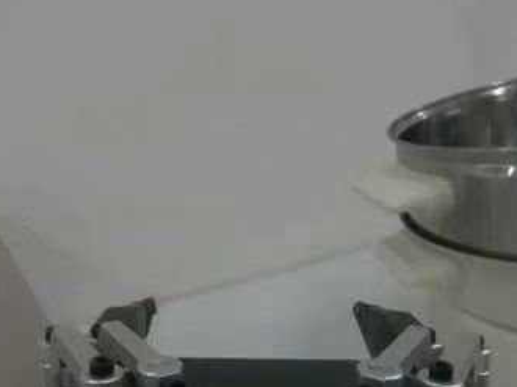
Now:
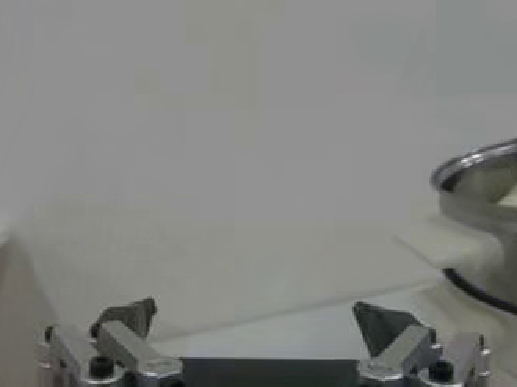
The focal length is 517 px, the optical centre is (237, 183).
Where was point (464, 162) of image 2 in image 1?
[420, 114]
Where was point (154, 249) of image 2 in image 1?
[125, 221]
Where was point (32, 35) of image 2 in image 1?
out of view
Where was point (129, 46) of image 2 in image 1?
[88, 15]
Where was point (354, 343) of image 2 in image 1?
[326, 301]
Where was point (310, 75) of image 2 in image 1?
[273, 39]
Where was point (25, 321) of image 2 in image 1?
[1, 300]
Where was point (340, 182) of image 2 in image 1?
[307, 145]
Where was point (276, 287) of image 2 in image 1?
[249, 252]
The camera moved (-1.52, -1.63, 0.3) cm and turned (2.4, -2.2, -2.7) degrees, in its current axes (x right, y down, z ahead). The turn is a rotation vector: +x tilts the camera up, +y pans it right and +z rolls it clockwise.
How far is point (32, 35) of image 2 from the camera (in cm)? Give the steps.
Same point in image 1: out of view, so can't triangulate
Depth ≈ 66.7 cm
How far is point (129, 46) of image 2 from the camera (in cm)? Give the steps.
Same point in image 1: (88, 15)
Lens distortion: small
Corrected for the turn = (88, 15) rotated by (-2.4, 2.2, 2.7) degrees = (118, 34)
Parallax in y = 34 - 46 = -12 px
Pixels from centre = 34 - 183 = -149 px
Depth = (focal length · move down - pixels from centre · move ahead) / parallax = (517 · (-1.63) - (-149) · 0.3) / (-12) = (-842.71 - (-44.7)) / (-12) = -798.01 / (-12) = 66.5 cm
